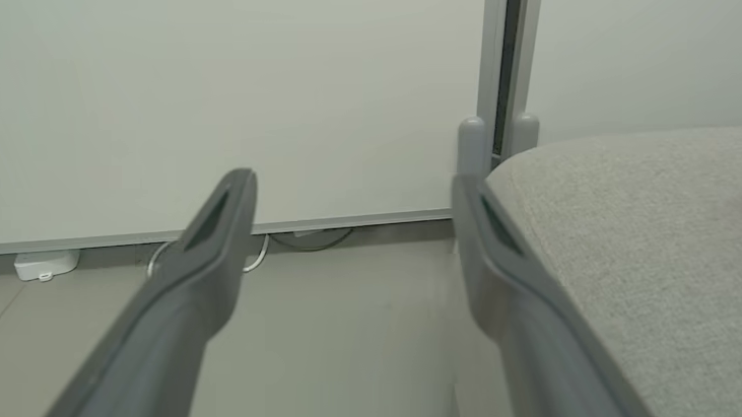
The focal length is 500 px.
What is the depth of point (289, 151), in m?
0.744
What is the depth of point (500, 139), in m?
0.772
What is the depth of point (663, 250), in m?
0.296
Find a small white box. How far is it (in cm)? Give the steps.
Position in the image: (40, 267)
Edges: (17, 269), (77, 263)
Size in pixels = sqrt((77 - 17)^2 + (269 - 263)^2) = 60 px
True size ≈ 9.7 cm
Depth = focal length * true size / size in pixels = 500 * 9.7 / 60 = 80.8 cm
